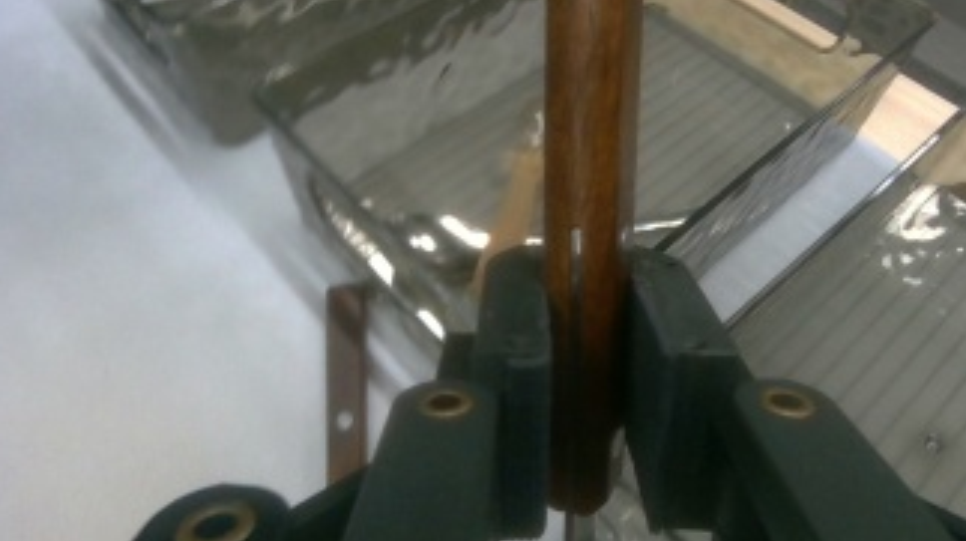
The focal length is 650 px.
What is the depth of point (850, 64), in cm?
33.4
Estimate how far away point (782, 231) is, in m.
0.313
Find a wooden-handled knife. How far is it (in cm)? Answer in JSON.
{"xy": [593, 121], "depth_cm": 8.1}
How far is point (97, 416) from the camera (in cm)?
24.6
